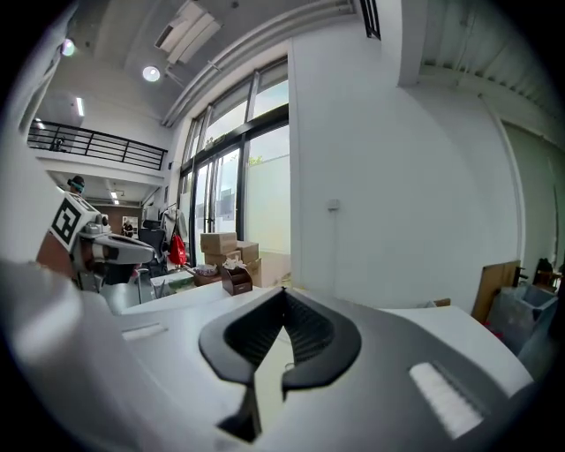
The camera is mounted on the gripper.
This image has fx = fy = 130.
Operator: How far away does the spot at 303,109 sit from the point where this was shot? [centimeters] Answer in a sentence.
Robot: From the viewpoint of this photo, the spot at 303,109 is 111.8 centimeters away.
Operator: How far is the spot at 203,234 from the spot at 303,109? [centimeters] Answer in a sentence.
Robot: In the real scene, the spot at 203,234 and the spot at 303,109 are separated by 154.1 centimeters, point to point.
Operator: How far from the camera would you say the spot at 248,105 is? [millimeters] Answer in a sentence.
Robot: From the lens, the spot at 248,105 is about 1863 millimeters away.
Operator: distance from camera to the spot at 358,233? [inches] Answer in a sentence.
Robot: The spot at 358,233 lies at roughly 35.9 inches from the camera.
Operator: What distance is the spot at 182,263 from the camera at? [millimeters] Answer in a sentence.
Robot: The camera sees the spot at 182,263 at a depth of 2156 millimeters.
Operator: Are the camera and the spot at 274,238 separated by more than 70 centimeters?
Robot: yes
